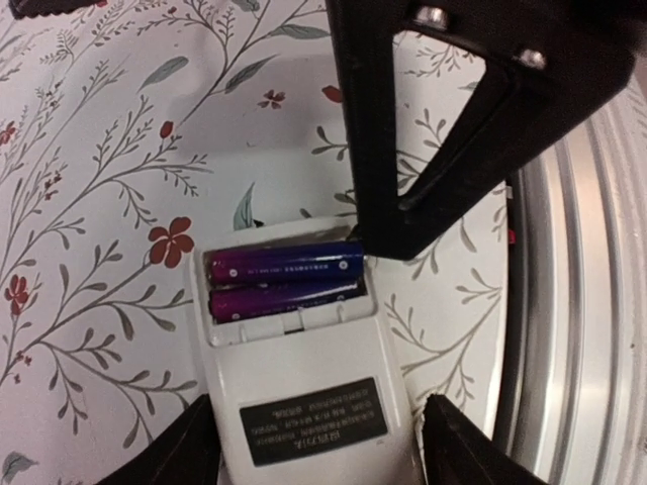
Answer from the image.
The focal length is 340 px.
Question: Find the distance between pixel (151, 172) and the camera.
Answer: 11.9 cm

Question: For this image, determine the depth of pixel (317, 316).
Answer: 9.2 cm

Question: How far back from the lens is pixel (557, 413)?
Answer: 10.1 cm

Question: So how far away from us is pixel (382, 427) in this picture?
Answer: 8.2 cm

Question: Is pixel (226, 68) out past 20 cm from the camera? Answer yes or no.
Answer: No

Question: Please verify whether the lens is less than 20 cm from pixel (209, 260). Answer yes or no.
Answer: Yes

